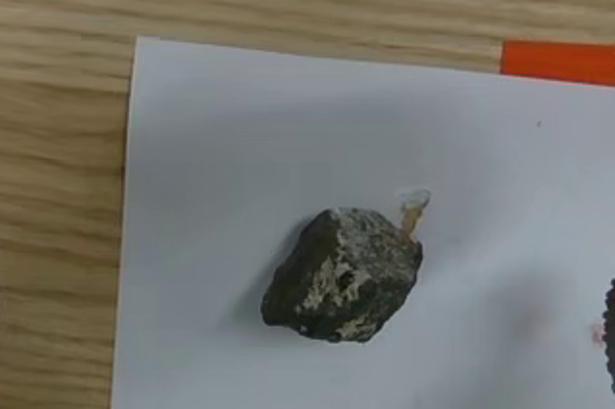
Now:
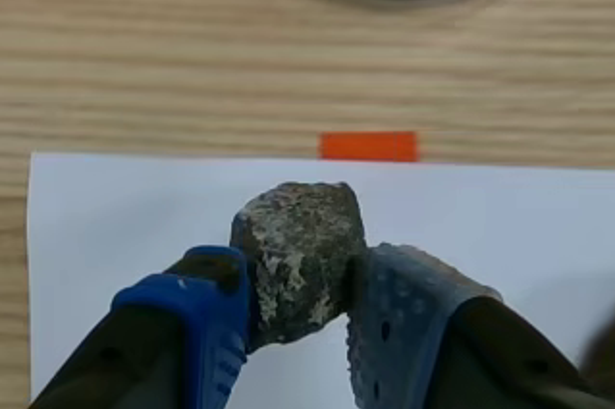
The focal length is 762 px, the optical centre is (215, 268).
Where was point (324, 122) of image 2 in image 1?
[510, 25]
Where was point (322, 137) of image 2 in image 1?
[505, 46]
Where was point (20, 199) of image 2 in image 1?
[120, 95]
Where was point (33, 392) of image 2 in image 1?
[120, 332]
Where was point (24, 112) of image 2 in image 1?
out of view
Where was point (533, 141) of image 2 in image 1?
out of view
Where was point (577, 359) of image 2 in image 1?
out of view
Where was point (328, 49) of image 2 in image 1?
out of view
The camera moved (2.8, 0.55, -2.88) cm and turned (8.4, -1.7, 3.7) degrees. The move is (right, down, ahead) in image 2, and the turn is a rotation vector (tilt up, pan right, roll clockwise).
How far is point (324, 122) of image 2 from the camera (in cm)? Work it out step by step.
In image 1: (510, 25)
Lens distortion: small
With the camera's turn undone = (510, 25) rotated by (-8.4, 1.7, -3.7) degrees = (513, 123)
Shift in x = 513 − 324 = 189 px
Pixels from centre = 513 − 215 = 298 px
Depth = (focal length × move right − pixels from centre × move ahead) / shift = (762 × 2.8 − 298 × (-2.88)) / 189 = (2133.6 − (-858.24)) / 189 = 2991.84 / 189 = 15.8 cm
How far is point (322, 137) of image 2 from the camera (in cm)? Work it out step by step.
In image 1: (505, 46)
Lens distortion: small
With the camera's turn undone = (505, 46) rotated by (-8.4, 1.7, -3.7) degrees = (510, 143)
Shift in x = 510 − 322 = 188 px
Pixels from centre = 510 − 215 = 295 px
Depth = (focal length × move right − pixels from centre × move ahead) / shift = (762 × 2.8 − 295 × (-2.88)) / 188 = (2133.6 − (-849.6)) / 188 = 2983.2 / 188 = 15.9 cm
